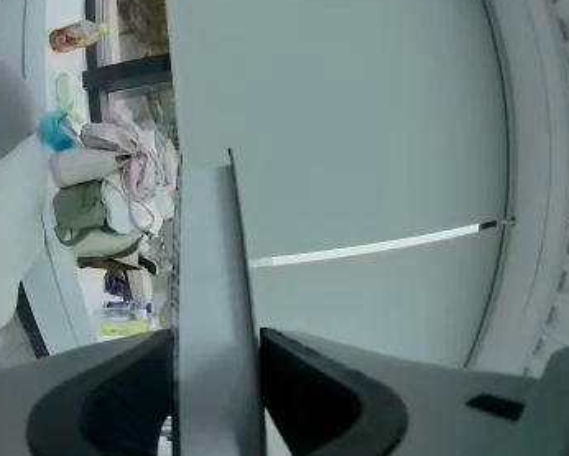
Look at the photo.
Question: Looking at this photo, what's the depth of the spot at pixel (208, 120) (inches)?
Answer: Maybe 32.4 inches.

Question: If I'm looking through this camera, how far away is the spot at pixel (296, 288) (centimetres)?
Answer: That's 108.2 centimetres.

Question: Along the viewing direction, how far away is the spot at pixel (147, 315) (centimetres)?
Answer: Its depth is about 82.0 centimetres.

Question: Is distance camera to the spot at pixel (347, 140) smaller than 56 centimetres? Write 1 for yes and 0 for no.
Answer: 0

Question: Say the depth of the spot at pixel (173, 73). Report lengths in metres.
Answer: Estimated at 0.744 metres.

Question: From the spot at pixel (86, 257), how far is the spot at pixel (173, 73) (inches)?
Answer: Roughly 28.9 inches.

